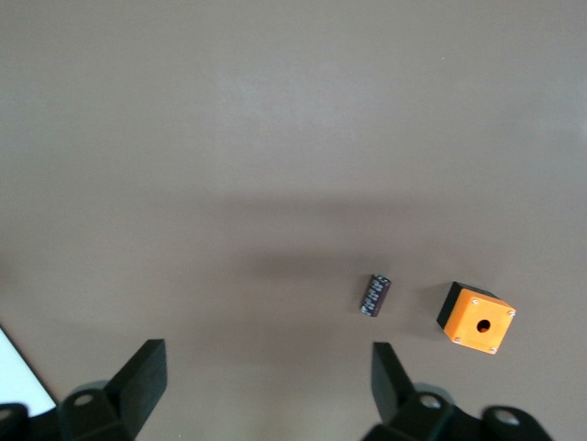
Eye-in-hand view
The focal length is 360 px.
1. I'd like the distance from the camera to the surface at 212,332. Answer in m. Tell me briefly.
I'd estimate 0.589 m.
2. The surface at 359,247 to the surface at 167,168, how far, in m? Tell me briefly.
It's about 0.320 m.
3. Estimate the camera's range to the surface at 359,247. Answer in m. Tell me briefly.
Its depth is about 0.560 m.
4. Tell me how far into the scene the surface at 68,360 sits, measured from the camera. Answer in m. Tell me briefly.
That's 0.602 m.
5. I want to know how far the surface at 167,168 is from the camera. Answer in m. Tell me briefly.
0.536 m from the camera.
